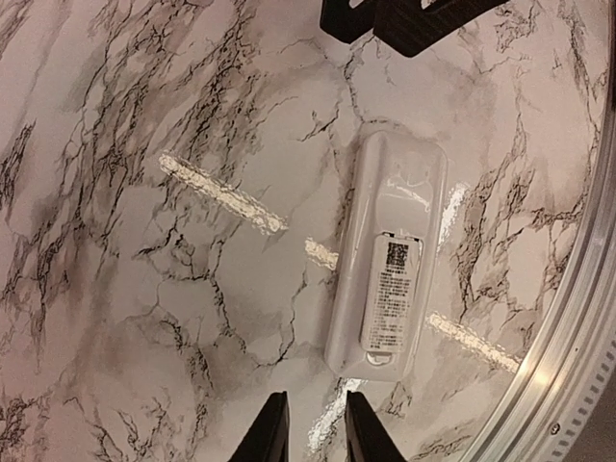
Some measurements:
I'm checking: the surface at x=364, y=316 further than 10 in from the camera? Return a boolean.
false
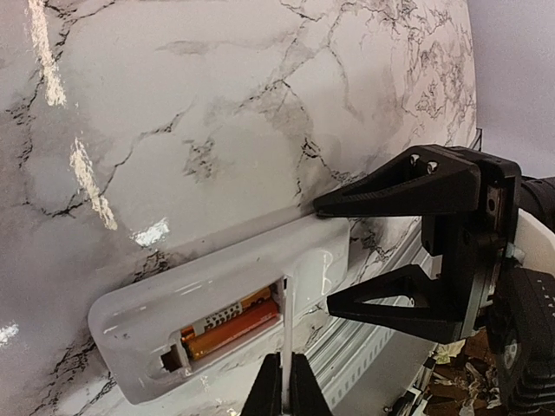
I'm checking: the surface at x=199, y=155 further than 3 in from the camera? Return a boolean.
true
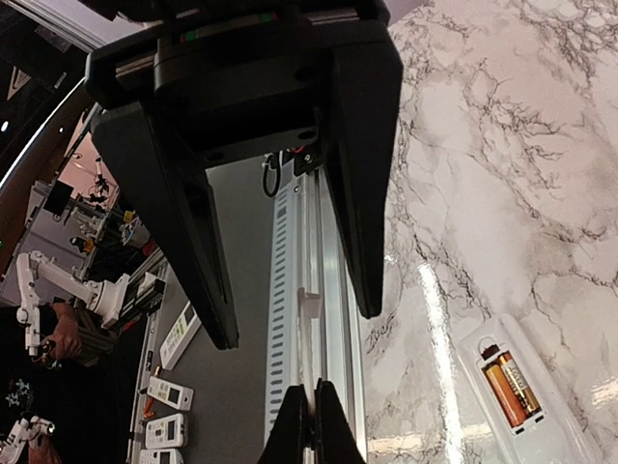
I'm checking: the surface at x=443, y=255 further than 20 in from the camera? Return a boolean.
false
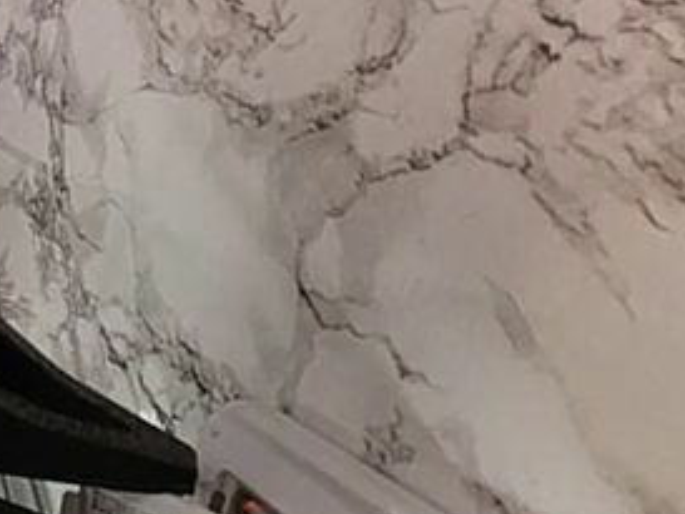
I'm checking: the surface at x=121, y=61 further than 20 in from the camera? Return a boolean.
false
